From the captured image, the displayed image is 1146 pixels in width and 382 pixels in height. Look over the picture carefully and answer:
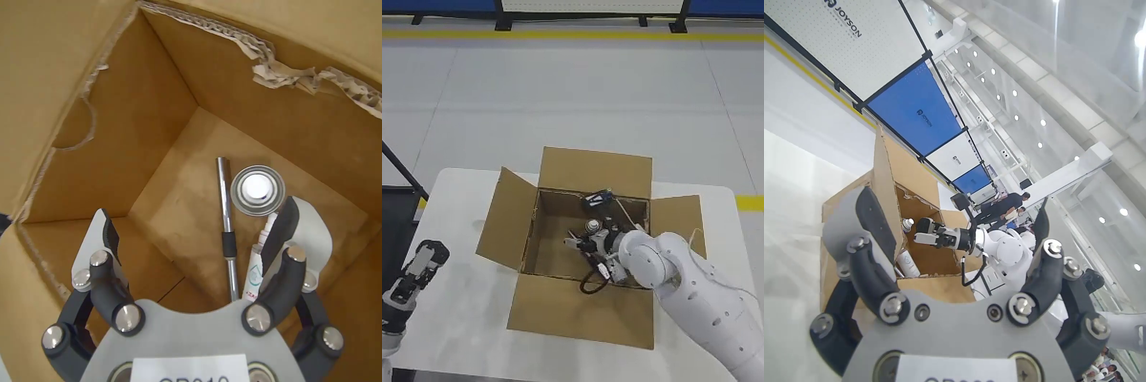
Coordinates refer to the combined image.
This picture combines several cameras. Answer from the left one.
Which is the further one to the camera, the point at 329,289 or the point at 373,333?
the point at 329,289

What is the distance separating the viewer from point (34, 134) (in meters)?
0.151

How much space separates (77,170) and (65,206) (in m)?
0.046

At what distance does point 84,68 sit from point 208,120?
0.536 feet

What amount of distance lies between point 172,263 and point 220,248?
74 mm

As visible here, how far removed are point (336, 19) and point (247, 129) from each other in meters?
0.147

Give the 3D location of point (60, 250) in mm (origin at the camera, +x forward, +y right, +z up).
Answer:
(173, -126, -58)

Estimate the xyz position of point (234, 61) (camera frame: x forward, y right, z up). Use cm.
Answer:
(12.2, 3.2, 9.5)

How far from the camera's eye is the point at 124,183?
251 mm

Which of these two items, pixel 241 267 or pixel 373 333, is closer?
pixel 373 333

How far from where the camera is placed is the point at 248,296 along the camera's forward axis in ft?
0.654

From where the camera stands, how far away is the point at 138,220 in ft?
0.958

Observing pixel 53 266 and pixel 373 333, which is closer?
pixel 373 333

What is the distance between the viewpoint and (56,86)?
0.144m

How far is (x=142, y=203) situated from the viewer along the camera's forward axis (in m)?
0.293

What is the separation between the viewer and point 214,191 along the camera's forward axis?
0.825 ft

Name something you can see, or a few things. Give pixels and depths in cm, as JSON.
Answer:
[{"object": "steel rod", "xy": [224, 203], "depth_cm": 23.4}]

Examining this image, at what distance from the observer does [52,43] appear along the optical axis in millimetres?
133
